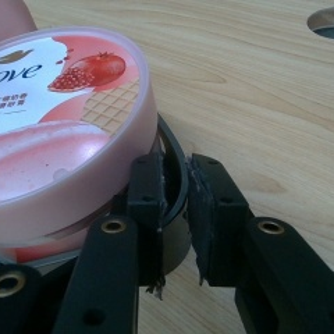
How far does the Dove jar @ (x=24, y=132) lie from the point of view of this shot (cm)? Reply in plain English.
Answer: The Dove jar @ (x=24, y=132) lies at roughly 9.0 centimeters from the camera.
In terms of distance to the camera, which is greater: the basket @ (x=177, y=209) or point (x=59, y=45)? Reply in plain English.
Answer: Ranking the basket @ (x=177, y=209) and point (x=59, y=45) by depth, the farther comes out as point (x=59, y=45).
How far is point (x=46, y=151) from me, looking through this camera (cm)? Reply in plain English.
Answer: Point (x=46, y=151) appears at a camera distance of 8.4 centimeters.
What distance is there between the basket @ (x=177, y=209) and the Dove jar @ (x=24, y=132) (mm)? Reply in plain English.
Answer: Between the basket @ (x=177, y=209) and the Dove jar @ (x=24, y=132), the distance is 53 millimeters.
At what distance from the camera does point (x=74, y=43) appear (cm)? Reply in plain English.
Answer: Point (x=74, y=43) appears at a camera distance of 12.2 centimeters.
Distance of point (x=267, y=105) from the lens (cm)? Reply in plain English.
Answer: The distance from the camera to point (x=267, y=105) is 19.1 centimeters.
